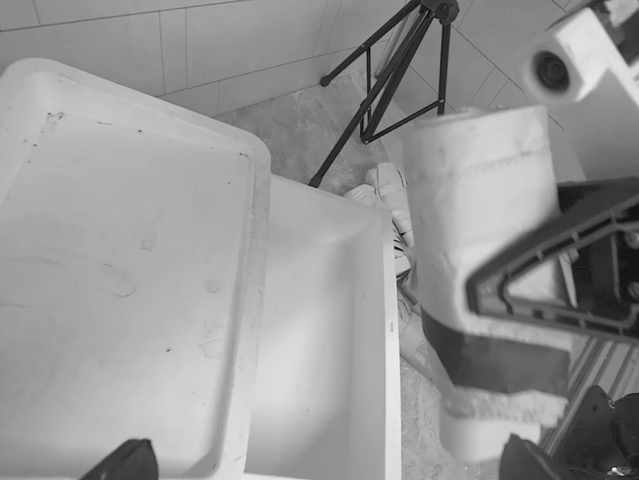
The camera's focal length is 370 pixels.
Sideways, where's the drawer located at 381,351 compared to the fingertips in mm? 44 mm to the right.
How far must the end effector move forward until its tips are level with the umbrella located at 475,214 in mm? 92 mm.
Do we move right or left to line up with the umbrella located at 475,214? Right.
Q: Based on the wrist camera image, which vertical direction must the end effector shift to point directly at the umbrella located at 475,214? Up.
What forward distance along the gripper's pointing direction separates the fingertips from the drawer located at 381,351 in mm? 184 mm.
